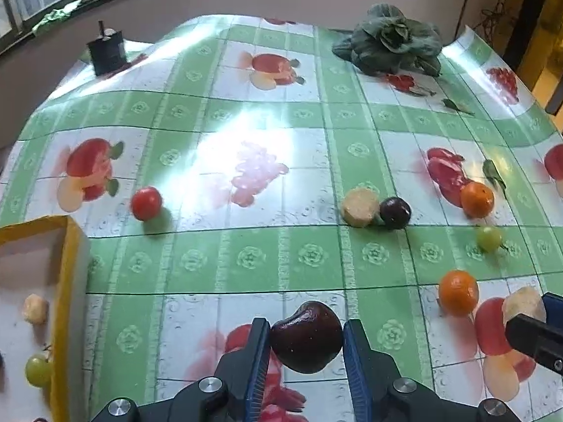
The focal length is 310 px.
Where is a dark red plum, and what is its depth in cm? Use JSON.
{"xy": [308, 337], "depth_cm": 11.0}
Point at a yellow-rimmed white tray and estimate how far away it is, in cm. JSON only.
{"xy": [72, 279], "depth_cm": 19.0}
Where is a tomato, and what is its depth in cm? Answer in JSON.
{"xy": [146, 202], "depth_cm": 24.1}
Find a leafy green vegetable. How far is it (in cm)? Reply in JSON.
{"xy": [391, 39], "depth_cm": 36.7}
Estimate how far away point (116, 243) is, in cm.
24.5
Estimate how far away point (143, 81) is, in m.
0.303
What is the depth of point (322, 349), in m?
0.110
